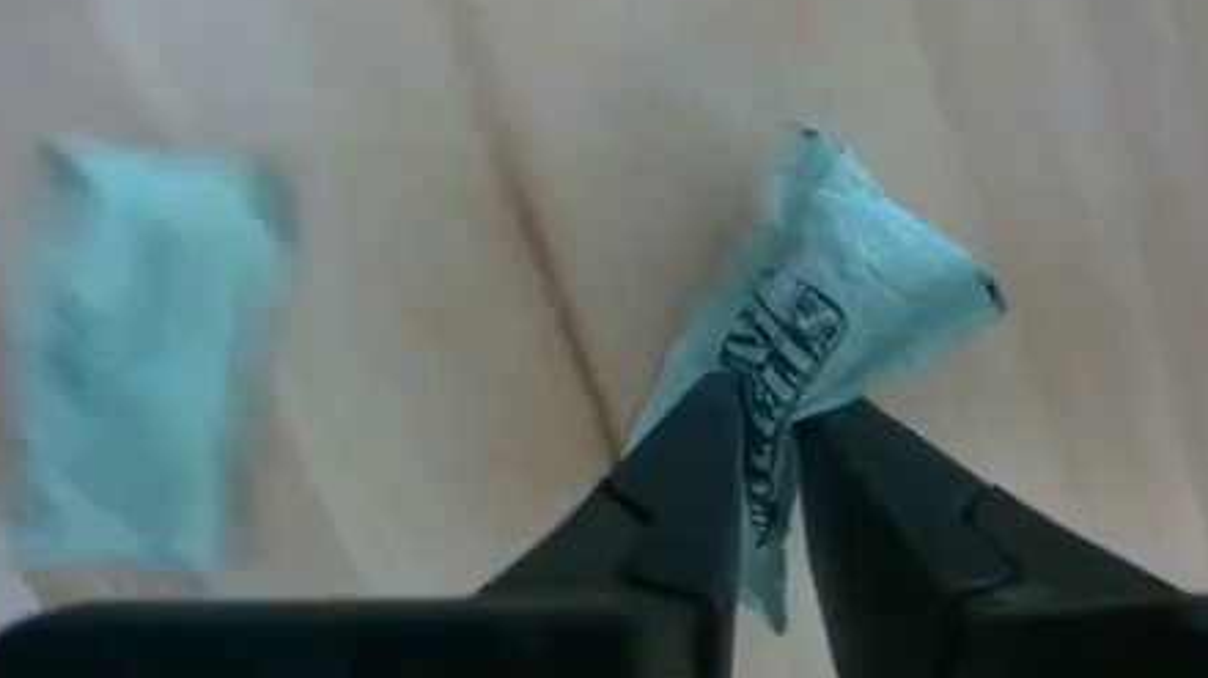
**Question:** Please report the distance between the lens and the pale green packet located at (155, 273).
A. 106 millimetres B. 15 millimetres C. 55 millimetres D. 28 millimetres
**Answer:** A

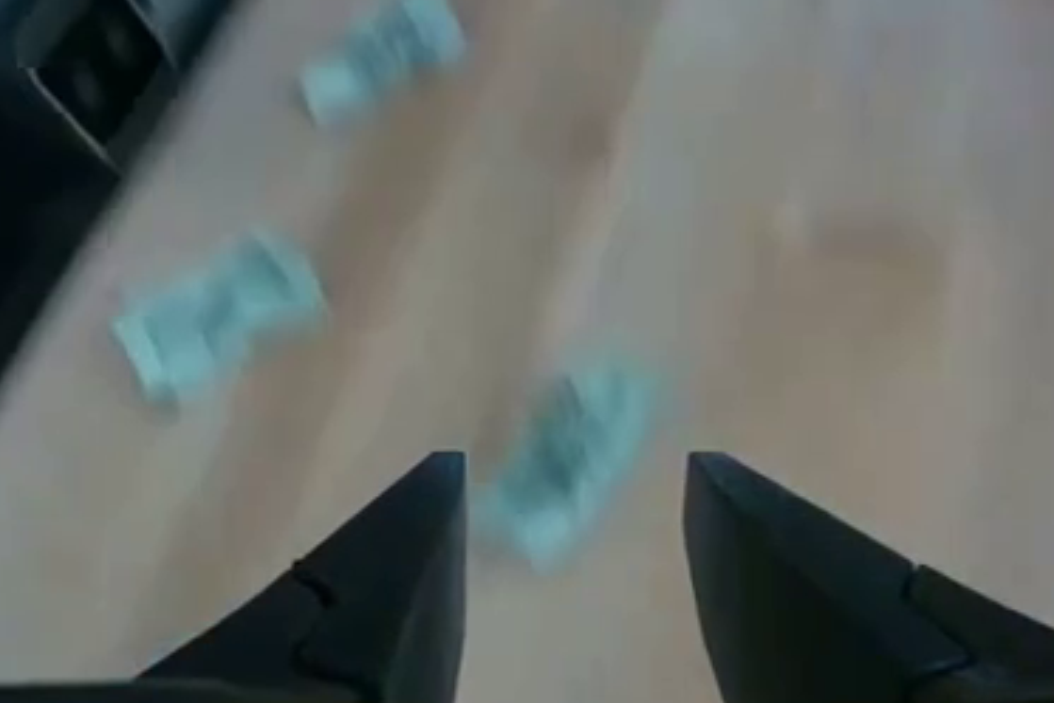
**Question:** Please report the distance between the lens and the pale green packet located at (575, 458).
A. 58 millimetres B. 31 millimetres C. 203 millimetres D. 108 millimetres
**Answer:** C

